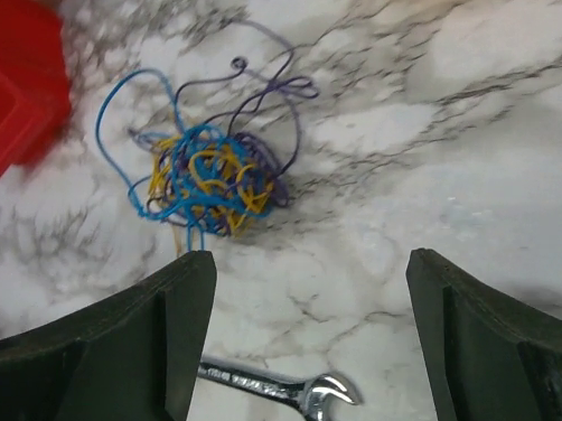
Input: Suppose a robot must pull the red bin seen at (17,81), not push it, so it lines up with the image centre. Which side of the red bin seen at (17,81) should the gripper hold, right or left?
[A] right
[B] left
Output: [A]
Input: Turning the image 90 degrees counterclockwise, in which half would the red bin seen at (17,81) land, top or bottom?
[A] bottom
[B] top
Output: [A]
